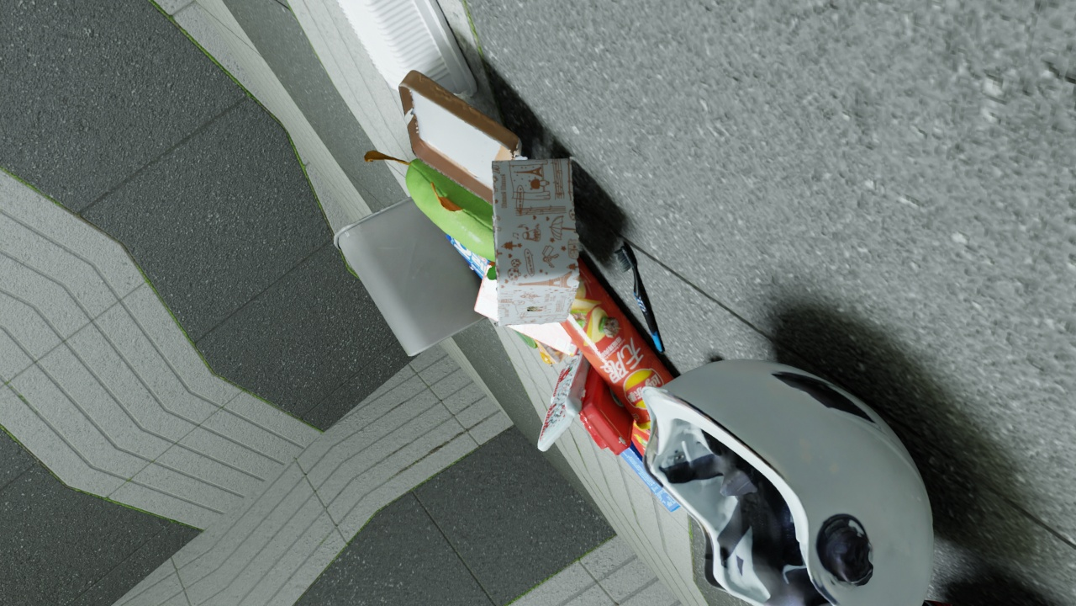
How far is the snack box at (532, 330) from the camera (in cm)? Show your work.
Opposite edges: (477, 295), (577, 349)
True span parallel to the image plane ≈ 15.0 cm
Apparent span = √((577 - 477)² + (349 - 295)²) = 114 px
Focal length ≈ 770 px
Distance from the camera = focal length · true span / apparent span = 770 · 15.0 / 114 = 101.3 cm
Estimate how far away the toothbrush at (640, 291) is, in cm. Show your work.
Opposite edges: (620, 244), (664, 349)
True span parallel to the image plane ≈ 12.1 cm
Apparent span = √((664 - 620)² + (349 - 244)²) = 114 px
Distance from the camera = focal length · true span / apparent span = 770 · 12.1 / 114 = 81.7 cm
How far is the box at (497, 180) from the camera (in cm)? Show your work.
Opposite edges: (415, 70), (544, 322)
True span parallel to the image plane ≈ 29.1 cm
Apparent span = √((544 - 415)² + (322 - 70)²) = 283 px
Distance from the camera = focal length · true span / apparent span = 770 · 29.1 / 283 = 79.2 cm
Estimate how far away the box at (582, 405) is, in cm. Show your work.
Opposite edges: (573, 356), (619, 454)
True span parallel to the image plane ≈ 13.7 cm
Apparent span = √((619 - 573)² + (454 - 356)²) = 108 px
Distance from the camera = focal length · true span / apparent span = 770 · 13.7 / 108 = 97.7 cm
